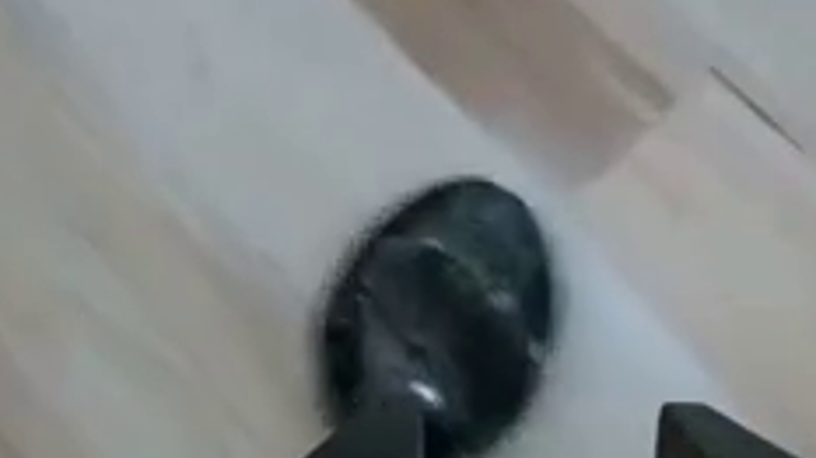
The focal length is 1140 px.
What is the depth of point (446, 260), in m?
0.193
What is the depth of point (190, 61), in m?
0.210
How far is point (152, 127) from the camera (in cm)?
20.8
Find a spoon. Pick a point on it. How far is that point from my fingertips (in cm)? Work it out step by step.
Where the fingertips would meet: pixel (549, 447), depth ≈ 10.9 cm
Spoon: pixel (439, 302), depth ≈ 19.0 cm
Forward = object depth − fingertip depth = 19.0 − 10.9 = 8.1 cm
Right of the fingertips ≈ -1.0 cm
Down from the fingertips ≈ -1.1 cm
Total distance = √(forward² + right² + down²) = √(8.1² + (-1.0)² + (-1.1)²) = 8.2 cm
